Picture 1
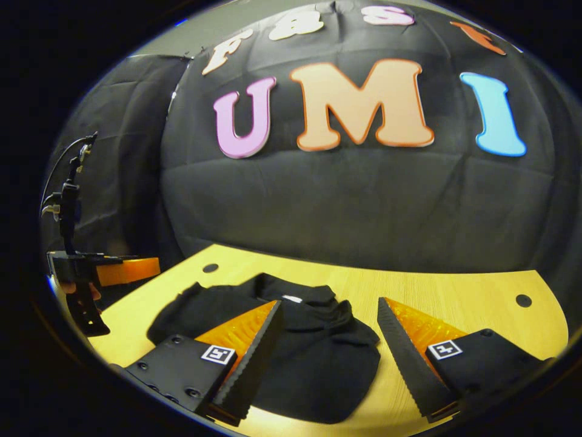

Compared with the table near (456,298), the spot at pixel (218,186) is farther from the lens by 45cm.
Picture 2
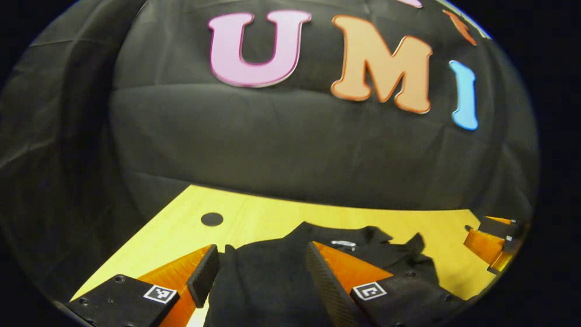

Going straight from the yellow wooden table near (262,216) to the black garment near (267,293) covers 22cm.
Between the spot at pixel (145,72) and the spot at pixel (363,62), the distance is 67cm.
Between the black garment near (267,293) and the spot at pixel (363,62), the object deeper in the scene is the spot at pixel (363,62).
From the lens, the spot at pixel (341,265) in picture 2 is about 10cm away.
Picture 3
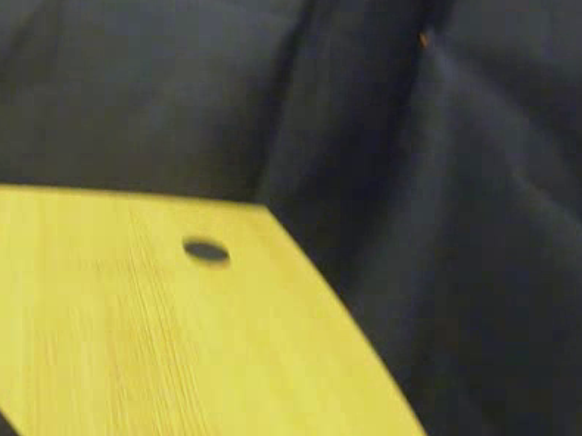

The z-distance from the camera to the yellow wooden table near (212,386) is 34cm.
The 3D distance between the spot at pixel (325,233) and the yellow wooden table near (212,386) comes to 61cm.
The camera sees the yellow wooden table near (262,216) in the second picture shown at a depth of 41cm.
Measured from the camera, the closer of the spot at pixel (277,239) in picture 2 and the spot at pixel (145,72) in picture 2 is the spot at pixel (277,239) in picture 2.
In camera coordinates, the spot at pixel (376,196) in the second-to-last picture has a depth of 53cm.
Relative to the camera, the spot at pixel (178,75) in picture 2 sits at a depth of 42cm.
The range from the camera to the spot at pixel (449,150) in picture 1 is 35cm.
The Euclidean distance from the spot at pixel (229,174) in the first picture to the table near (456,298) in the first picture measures 74cm.
